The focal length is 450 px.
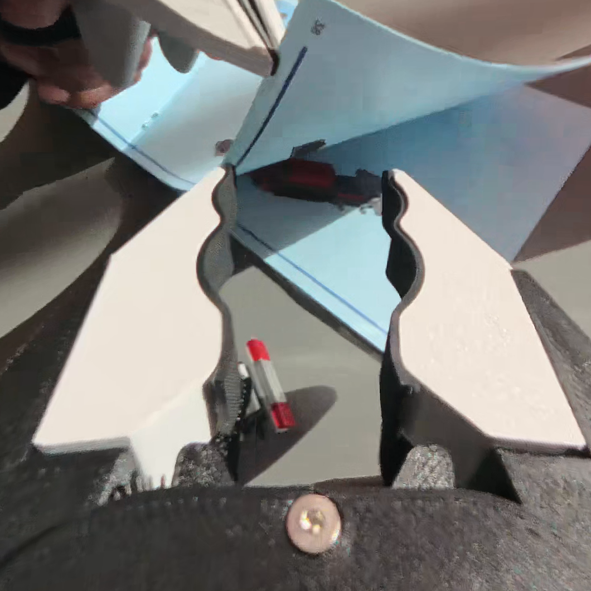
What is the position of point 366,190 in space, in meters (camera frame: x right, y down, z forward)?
(0.031, -0.046, 0.185)

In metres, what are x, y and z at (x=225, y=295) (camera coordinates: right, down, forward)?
(-0.029, -0.002, 0.194)

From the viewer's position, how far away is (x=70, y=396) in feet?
0.239

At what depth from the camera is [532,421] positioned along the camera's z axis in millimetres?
69

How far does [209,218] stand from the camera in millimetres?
107

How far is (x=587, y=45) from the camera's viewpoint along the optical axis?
169 millimetres

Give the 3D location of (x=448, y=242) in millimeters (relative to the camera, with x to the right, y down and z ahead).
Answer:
(35, -13, 100)

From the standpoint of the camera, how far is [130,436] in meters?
0.068

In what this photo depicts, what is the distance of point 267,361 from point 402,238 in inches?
3.28

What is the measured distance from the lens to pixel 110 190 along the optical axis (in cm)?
23.5

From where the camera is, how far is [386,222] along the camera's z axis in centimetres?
12.7

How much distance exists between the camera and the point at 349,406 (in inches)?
6.50

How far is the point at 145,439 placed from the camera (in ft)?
0.224
